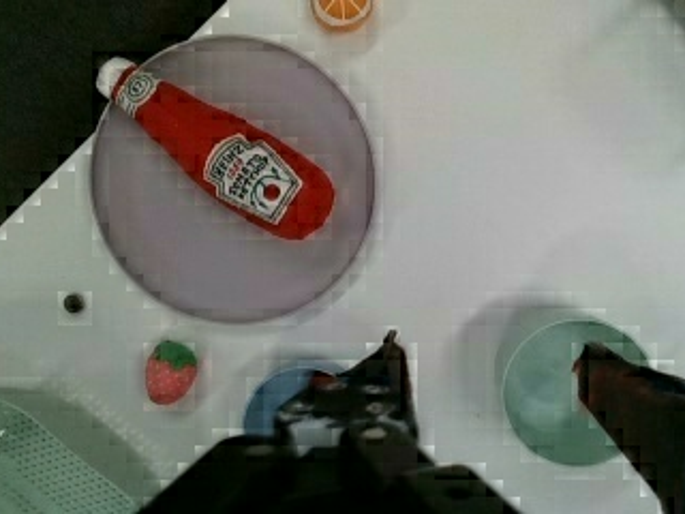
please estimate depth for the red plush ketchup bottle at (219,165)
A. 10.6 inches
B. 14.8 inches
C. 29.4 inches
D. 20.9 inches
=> D
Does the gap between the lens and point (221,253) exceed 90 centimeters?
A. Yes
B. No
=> B
